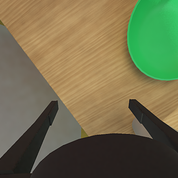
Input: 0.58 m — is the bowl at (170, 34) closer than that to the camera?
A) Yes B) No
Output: A
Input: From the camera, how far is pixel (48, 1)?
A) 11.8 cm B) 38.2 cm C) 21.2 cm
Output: C
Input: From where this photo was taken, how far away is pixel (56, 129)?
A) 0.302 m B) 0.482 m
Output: B
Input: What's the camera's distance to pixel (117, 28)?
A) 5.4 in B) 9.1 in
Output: B
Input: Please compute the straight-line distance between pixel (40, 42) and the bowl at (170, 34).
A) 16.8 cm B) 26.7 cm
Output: B
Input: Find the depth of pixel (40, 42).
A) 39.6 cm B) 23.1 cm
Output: B
